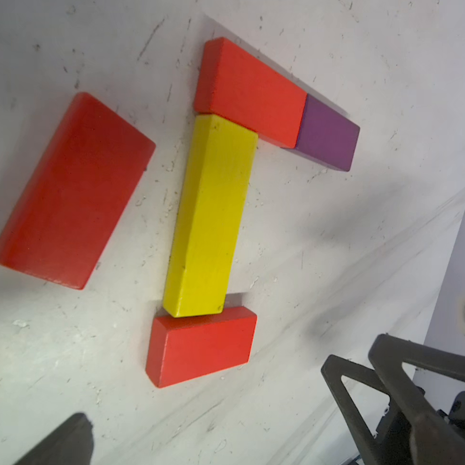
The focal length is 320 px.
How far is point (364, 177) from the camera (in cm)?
26.5
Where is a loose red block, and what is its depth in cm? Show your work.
Position in the image: (75, 190)
Opposite edges: (33, 276), (117, 114)
Size in pixels = sqrt((117 - 33)^2 + (276 - 114)^2) = 182 px
True size: about 6.0 cm
Distance = focal length * true size / size in pixels = 320 * 6.0 / 182 = 10.5 cm
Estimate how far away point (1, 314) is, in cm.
11.9
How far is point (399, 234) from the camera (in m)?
0.343
